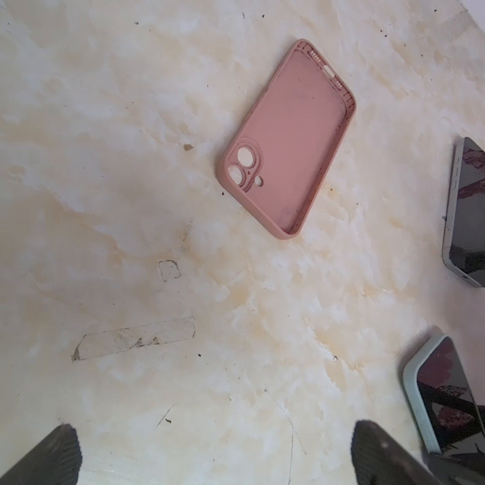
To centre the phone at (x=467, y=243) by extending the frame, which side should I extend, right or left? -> right
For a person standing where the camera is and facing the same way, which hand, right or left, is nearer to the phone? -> right
